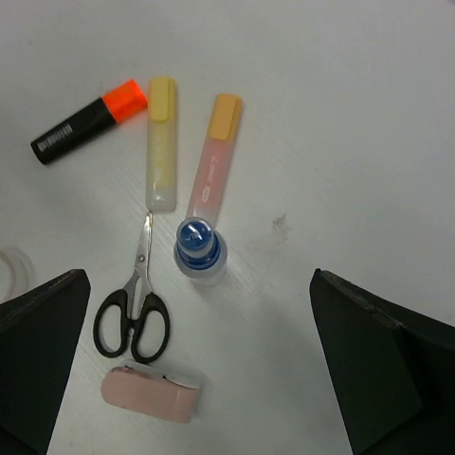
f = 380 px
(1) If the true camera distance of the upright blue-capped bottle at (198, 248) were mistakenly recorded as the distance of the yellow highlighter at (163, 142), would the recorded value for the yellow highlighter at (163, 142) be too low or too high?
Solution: too low
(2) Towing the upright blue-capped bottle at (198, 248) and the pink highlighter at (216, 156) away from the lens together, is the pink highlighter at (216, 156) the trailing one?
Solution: no
